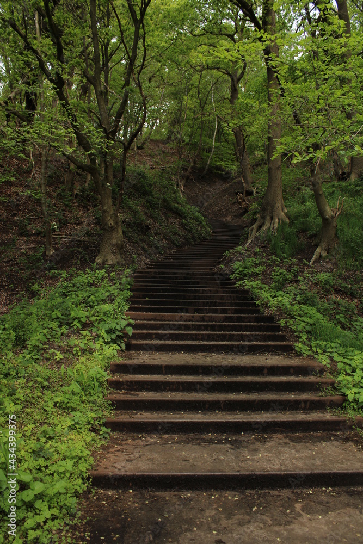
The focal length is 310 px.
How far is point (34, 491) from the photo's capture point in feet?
8.15

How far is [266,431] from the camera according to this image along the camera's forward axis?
12.8ft

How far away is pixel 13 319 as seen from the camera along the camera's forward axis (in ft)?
19.0

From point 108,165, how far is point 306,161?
1049 cm

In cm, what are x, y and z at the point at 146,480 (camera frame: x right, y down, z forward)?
(-34, 202, 304)

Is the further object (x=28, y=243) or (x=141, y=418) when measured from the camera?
(x=28, y=243)

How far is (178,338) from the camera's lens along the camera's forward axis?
604cm

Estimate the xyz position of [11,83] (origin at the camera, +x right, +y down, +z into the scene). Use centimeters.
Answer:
(-500, -554, 920)

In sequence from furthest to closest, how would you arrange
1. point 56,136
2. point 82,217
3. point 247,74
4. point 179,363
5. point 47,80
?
point 247,74 > point 82,217 > point 47,80 > point 56,136 > point 179,363

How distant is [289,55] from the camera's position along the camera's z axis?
20.7 feet

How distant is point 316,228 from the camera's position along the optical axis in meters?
9.08

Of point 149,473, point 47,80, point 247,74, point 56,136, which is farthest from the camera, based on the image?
point 247,74

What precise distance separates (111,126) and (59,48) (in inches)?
86.3

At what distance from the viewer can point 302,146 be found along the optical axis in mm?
5773

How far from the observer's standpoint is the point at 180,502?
9.50ft

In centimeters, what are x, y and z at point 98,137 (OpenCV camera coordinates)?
(-210, -339, 789)

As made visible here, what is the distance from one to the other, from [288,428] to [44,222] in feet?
30.7

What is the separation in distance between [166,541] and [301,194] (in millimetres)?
11664

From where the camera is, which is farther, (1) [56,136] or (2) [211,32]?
(2) [211,32]

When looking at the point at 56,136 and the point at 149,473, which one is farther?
the point at 56,136

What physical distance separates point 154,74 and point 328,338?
435 inches

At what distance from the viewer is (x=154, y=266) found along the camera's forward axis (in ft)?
35.0

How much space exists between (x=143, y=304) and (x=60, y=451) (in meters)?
4.41
